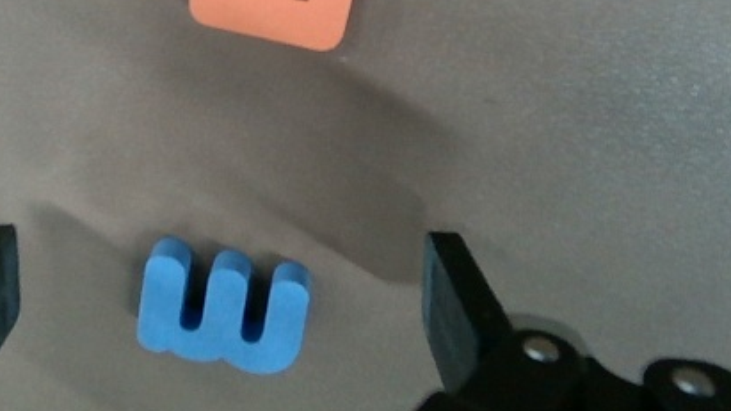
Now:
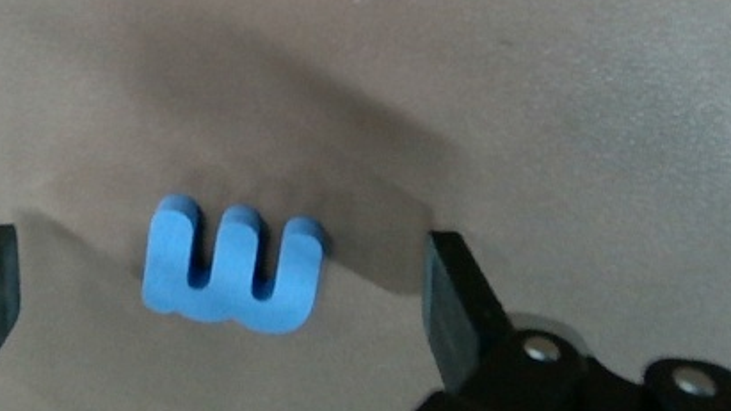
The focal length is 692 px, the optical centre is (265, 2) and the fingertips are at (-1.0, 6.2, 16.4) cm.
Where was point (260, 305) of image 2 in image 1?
[250, 347]
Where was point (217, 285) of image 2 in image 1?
[209, 328]
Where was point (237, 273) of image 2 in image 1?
[227, 317]
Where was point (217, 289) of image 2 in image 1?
[209, 331]
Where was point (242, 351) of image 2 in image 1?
[234, 388]
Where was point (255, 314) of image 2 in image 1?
[245, 355]
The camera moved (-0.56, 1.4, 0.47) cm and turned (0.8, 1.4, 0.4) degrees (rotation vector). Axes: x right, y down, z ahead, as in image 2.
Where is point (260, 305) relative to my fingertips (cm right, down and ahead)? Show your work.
Match in image 1: (250, 347)
Lens distortion: small
Without the rotation = (250, 347) rotated by (-0.8, -1.4, -0.4) degrees = (235, 360)
Disparity in y = 360 - 305 = 55 px
Pixels from centre = 360 - 2 = 358 px
Depth = (focal length × move down - pixels from centre × move ahead) / disparity = (692 × 1.4 - 358 × 0.47) / 55 = (968.8 - 168.26) / 55 = 800.54 / 55 = 14.6 cm
Right of the camera = (x - centre x) × depth / focal length = (260 - 265) × 14.6 / 692 = -0.1 cm
Down from the camera = (y - centre y) × depth / focal length = (305 - 2) × 14.6 / 692 = 6.4 cm
Offset = (right, down, depth) - fingertips = (-0.1, 6.4, 14.6) - (-1.0, 6.2, 16.4) = (0.9, 0.2, -1.8) cm
Between the fingers? yes
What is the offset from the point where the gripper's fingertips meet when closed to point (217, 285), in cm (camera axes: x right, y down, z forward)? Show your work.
Match in image 1: (209, 328)
Lens distortion: small
Without the rotation = (209, 328) rotated by (-0.8, -1.4, -0.4) degrees = (194, 341)
Disparity in y = 341 - 285 = 56 px
Pixels from centre = 341 - 2 = 339 px
Depth = (focal length × move down - pixels from centre × move ahead) / disparity = (692 × 1.4 - 339 × 0.47) / 56 = (968.8 - 159.33) / 56 = 809.47 / 56 = 14.5 cm
Right of the camera = (x - centre x) × depth / focal length = (217 - 265) × 14.5 / 692 = -1.0 cm
Down from the camera = (y - centre y) × depth / focal length = (285 - 2) × 14.5 / 692 = 5.9 cm
Offset = (right, down, depth) - fingertips = (-1.0, 5.9, 14.5) - (-1.0, 6.2, 16.4) = (0.0, -0.3, -1.9) cm
Between the fingers? yes
